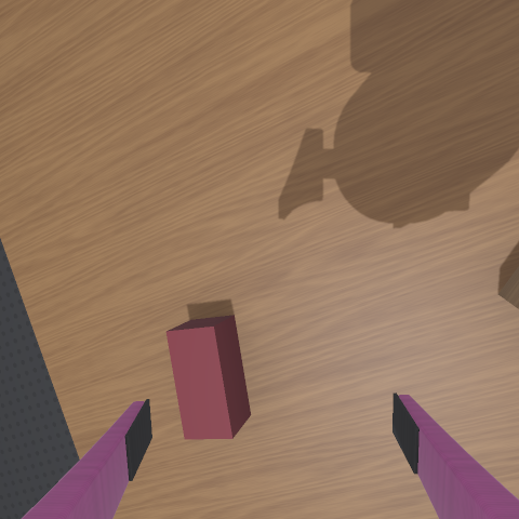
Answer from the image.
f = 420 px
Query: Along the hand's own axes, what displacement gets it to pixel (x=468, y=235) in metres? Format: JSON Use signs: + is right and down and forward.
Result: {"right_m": 0.116, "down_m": -0.034, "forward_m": 0.140}
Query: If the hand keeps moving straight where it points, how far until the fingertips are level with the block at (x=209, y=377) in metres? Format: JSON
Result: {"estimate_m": 0.144}
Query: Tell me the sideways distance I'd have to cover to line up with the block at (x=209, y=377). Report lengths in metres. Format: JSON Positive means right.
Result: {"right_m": -0.038}
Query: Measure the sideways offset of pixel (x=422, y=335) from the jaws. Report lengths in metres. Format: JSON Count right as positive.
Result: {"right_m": 0.094}
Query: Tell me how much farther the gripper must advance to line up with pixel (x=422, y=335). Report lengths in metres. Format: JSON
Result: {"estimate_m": 0.142}
